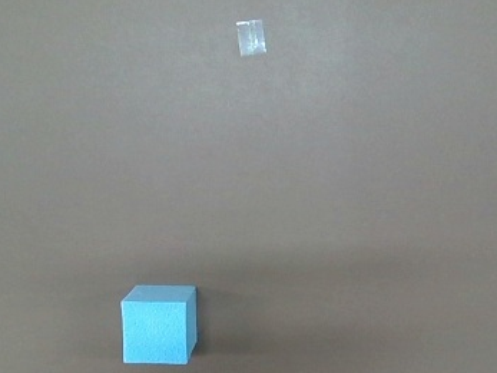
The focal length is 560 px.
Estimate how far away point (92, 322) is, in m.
0.56
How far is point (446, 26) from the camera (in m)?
0.50
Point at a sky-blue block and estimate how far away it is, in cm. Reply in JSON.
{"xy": [156, 312], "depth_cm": 50.2}
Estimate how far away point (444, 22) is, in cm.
50.2
